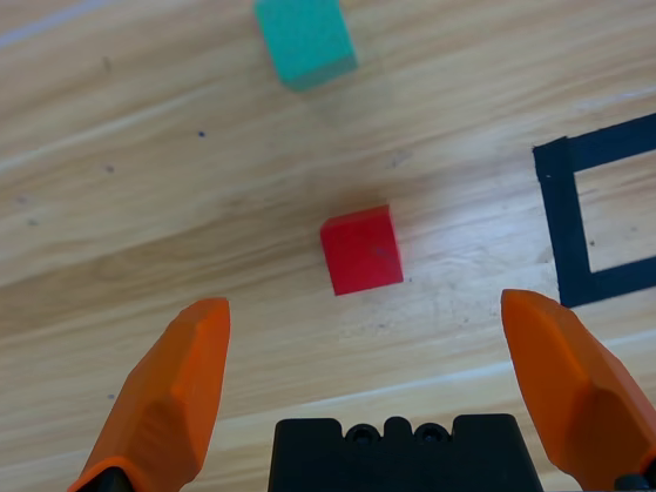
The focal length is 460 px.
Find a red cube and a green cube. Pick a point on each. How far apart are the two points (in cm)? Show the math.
Red cube: at (363, 250), depth: about 25.4 cm
Green cube: at (304, 42), depth: about 22.8 cm
Offset across the image: about 10.6 cm
Depth offset = 25.4 - 22.8 = 2.6 cm
Straight-line distance = sqrt(offset across the image^2 + depth offset^2) = sqrt(10.6^2 + 2.6^2) = 10.9 cm
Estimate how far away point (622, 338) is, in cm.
29.3
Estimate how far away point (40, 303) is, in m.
0.33
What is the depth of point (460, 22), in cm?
25.4
